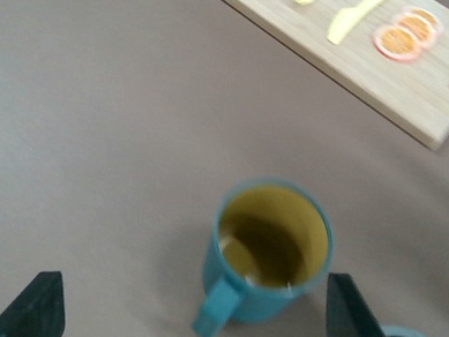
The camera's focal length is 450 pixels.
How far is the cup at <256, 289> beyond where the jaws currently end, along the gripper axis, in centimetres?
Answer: 12.9
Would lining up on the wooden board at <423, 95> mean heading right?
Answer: Yes.
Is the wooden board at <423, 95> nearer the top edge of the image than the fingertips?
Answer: Yes.
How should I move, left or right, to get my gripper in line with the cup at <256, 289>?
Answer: right
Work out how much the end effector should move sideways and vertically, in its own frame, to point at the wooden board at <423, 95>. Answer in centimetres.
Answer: 24.3 to the right, then 7.1 up
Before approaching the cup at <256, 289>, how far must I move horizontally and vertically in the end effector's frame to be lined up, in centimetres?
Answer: 3.3 to the right, then 5.6 down
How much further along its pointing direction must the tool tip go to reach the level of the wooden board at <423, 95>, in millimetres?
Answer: 365
